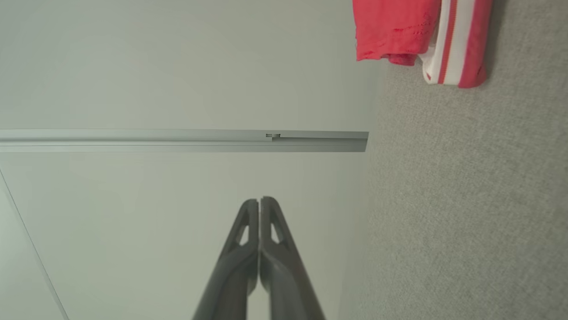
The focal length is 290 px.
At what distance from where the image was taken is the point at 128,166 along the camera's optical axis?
0.67 metres

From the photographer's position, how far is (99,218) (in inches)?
28.71

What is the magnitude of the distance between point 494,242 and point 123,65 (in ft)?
2.19

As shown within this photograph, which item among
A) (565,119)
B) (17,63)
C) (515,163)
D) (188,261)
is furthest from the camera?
(188,261)

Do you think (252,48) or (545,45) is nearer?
(545,45)

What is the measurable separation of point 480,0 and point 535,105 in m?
0.08

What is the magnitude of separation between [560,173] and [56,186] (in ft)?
2.98

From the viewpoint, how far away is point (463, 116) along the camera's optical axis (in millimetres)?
239

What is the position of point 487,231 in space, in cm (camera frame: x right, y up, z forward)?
(17.4, -6.2, 25.7)

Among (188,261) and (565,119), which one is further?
(188,261)

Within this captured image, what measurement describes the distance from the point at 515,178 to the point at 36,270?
1.12 meters

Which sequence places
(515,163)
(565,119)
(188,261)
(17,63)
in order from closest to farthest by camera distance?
1. (565,119)
2. (515,163)
3. (17,63)
4. (188,261)

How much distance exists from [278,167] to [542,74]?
54.0cm

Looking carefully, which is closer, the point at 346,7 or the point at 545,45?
the point at 545,45

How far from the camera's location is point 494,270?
0.840 feet

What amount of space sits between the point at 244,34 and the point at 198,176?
0.34 m

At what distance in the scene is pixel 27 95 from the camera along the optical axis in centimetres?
58.6

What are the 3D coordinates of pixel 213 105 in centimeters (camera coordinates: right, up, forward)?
(-15.6, 12.1, 63.0)

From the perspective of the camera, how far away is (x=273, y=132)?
2.182 ft

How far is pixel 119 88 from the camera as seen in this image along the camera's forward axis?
1.969ft

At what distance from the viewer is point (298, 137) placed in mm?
677

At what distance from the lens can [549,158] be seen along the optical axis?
20.0 cm

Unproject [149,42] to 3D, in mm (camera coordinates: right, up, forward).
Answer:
(-272, 237, 569)
